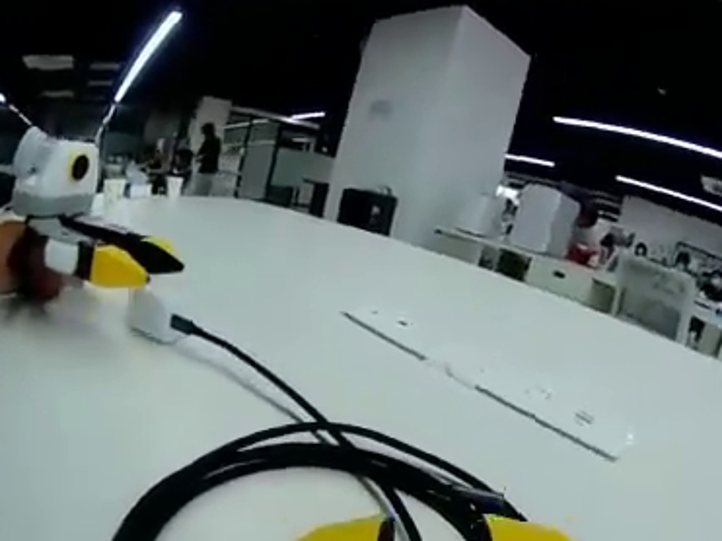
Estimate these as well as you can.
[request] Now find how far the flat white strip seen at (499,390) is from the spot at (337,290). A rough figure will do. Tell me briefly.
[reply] About 0.3 m.
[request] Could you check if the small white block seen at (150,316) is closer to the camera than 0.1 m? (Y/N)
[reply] N
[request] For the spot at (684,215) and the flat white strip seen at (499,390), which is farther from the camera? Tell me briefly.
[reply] Looks like the spot at (684,215).
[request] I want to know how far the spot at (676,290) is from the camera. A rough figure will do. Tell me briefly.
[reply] Roughly 1.4 m from the viewpoint.
